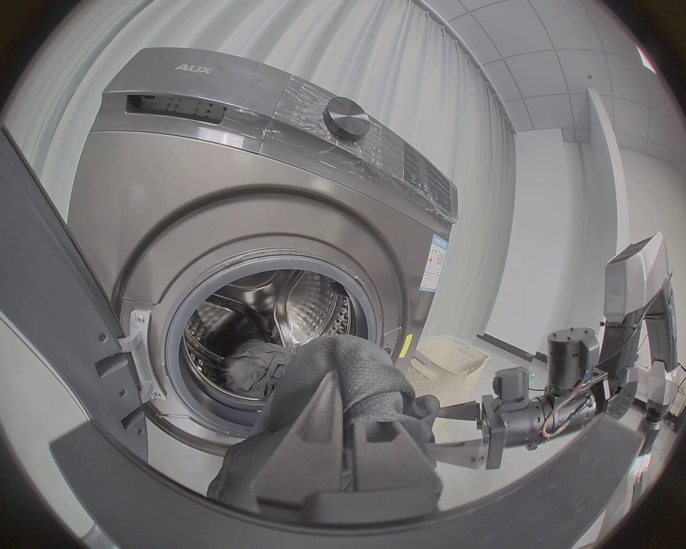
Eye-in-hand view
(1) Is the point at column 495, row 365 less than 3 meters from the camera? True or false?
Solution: True
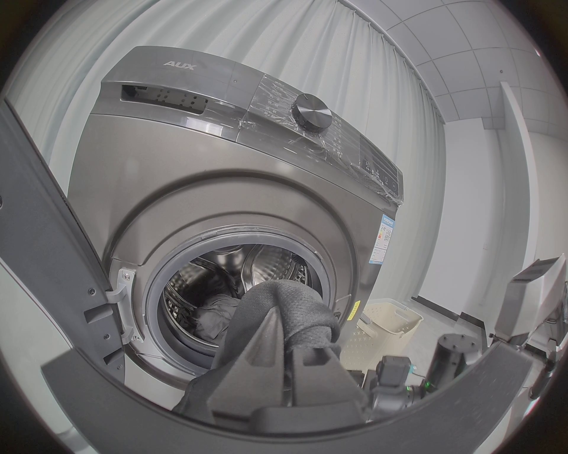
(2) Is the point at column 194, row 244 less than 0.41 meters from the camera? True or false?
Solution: True
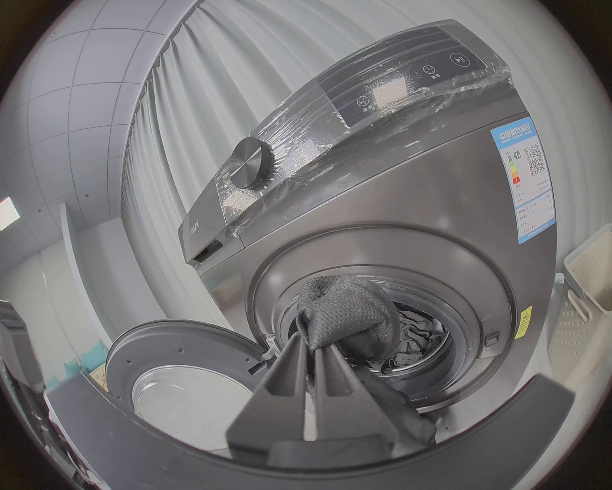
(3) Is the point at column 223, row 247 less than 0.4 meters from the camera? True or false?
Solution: True
